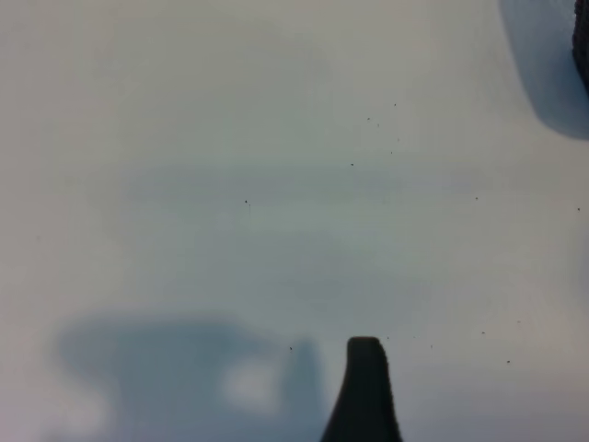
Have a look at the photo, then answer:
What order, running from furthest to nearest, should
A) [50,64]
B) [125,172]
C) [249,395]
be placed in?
[50,64] → [125,172] → [249,395]

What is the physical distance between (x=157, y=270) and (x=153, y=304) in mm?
24

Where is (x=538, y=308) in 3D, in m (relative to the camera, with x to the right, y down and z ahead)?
(0.161, 0.067, 0.323)

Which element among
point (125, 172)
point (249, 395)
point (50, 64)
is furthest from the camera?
point (50, 64)

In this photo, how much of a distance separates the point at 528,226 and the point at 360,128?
0.491 ft

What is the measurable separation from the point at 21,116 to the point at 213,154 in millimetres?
164

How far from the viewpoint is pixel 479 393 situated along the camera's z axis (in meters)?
0.295

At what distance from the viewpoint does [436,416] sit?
11.32 inches

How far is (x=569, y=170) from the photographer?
37.9 centimetres

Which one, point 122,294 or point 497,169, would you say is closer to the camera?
point 122,294

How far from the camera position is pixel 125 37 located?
17.46 inches

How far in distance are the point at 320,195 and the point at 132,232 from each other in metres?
0.141

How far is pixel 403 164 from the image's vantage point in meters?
0.379

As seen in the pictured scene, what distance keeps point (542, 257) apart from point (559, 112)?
14.3cm

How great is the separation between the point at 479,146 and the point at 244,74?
211 mm

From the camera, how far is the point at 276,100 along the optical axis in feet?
1.343

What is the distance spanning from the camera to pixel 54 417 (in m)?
0.283

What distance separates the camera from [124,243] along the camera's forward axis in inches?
13.38

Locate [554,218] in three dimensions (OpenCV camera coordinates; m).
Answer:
(0.190, 0.007, 0.357)

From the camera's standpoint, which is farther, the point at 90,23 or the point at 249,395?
the point at 90,23

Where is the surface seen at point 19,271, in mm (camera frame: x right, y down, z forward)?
(-192, 43, 328)

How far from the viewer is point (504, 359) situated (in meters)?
0.305

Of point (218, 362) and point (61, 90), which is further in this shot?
point (61, 90)
